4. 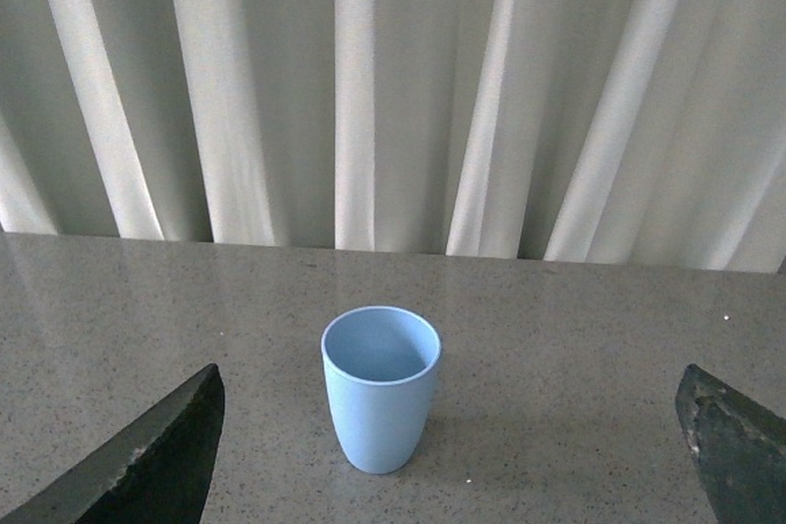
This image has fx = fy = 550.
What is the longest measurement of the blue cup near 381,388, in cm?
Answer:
12.0 centimetres.
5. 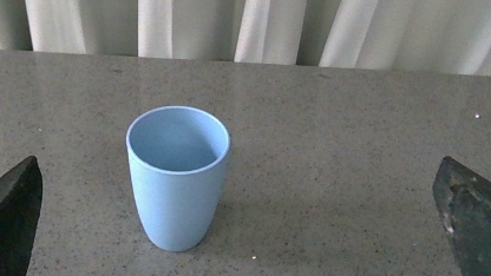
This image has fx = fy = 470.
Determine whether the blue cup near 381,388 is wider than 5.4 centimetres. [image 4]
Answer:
Yes.
